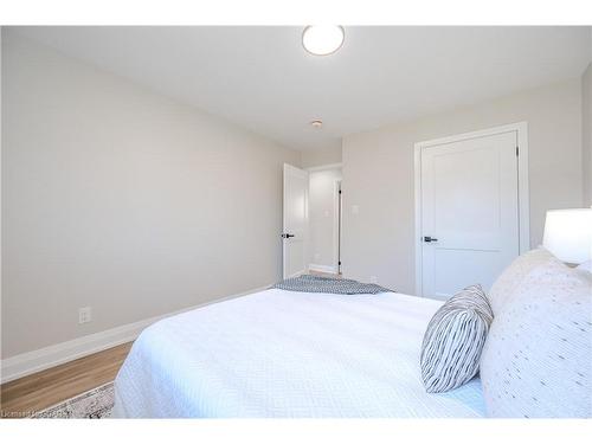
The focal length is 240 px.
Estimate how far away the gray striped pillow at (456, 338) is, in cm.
72.0
